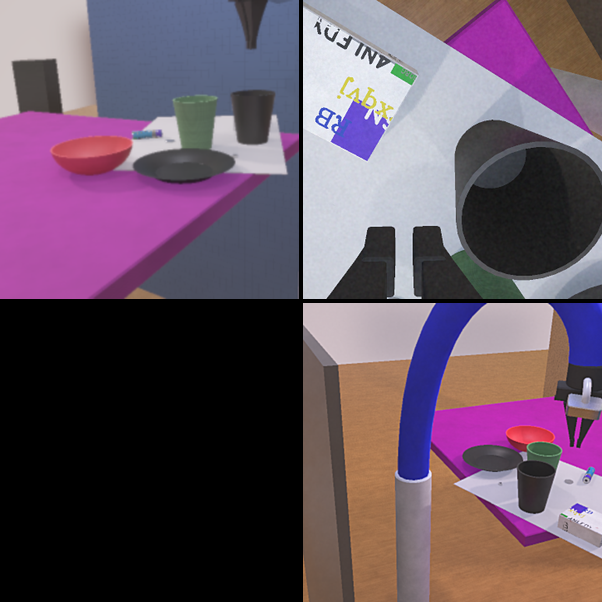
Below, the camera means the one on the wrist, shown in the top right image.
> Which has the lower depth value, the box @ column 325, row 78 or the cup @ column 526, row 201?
The box.
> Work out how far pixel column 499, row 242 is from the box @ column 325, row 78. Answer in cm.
15.4 cm.
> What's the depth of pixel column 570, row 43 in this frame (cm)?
112.2 cm.
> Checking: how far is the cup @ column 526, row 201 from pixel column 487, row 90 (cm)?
8.8 cm.
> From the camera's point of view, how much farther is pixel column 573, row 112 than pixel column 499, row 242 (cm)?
5.3 cm.
